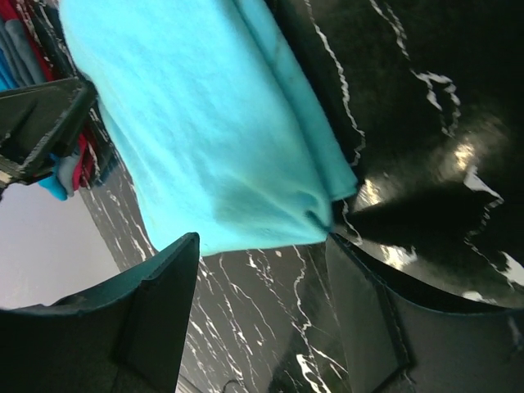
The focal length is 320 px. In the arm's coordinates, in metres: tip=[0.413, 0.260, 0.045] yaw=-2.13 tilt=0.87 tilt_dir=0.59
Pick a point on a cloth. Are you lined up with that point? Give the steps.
Cloth: pixel (223, 160)
Spot straight below the gripper: (269, 237)
Gap right in the image ~ -0.028 m
Gap up in the image ~ 0.032 m
Image right, in the arm's axes = (cos(yaw), sin(yaw)) = (cos(-2.13), sin(-2.13)) = (-0.531, -0.848)
Image up, in the arm's axes = (-sin(yaw), cos(yaw)) = (0.848, -0.531)
Move = gap right * image right + gap up * image up = -0.028 * (-0.531, -0.848) + 0.032 * (0.848, -0.531) = (0.042, 0.007) m
New position = tip + move = (0.413, 0.260) + (0.042, 0.007) = (0.455, 0.267) m
Distance to move = sqrt(0.042**2 + 0.007**2) = 0.043 m
Lined up (within 0.02 m)? 0.043 >= 0.02, so no
